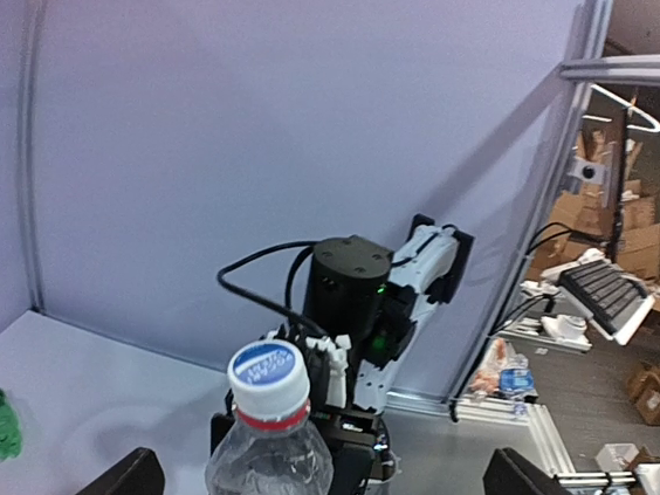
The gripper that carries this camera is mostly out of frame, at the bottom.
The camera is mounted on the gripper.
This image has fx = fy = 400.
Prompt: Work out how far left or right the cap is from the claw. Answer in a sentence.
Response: The left/right displacement of the cap relative to the tool tip is 0.020 m left.

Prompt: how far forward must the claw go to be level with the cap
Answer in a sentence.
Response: Along where the gripper points, the separation between its tips and the cap is 0.048 m.

